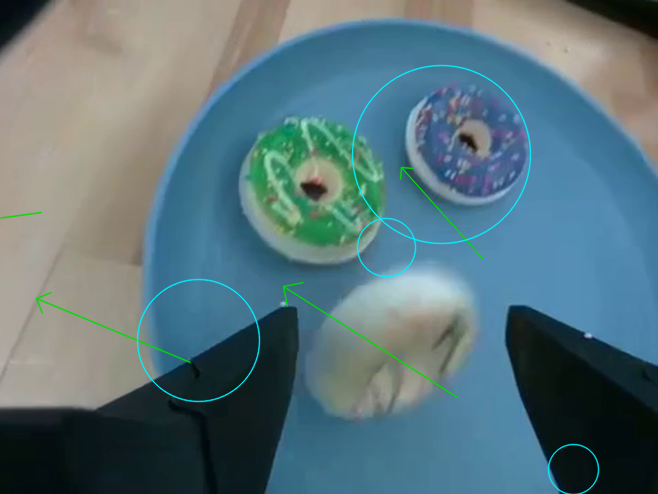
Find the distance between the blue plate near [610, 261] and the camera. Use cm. 17.1
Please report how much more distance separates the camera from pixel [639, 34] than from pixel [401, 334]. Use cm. 14.7
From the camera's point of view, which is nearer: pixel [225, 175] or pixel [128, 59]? pixel [225, 175]
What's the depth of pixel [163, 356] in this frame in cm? 11.0
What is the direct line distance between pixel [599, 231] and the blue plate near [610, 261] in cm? 1.3
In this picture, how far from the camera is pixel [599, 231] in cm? 17.5
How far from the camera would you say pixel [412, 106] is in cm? 17.3
